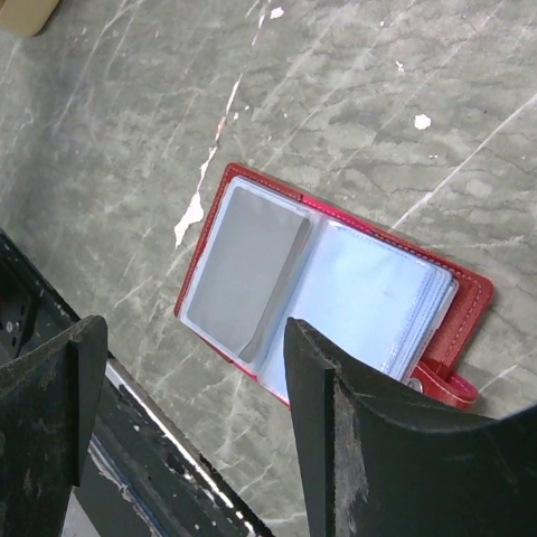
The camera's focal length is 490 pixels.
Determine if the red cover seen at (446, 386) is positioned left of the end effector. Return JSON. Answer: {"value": false}
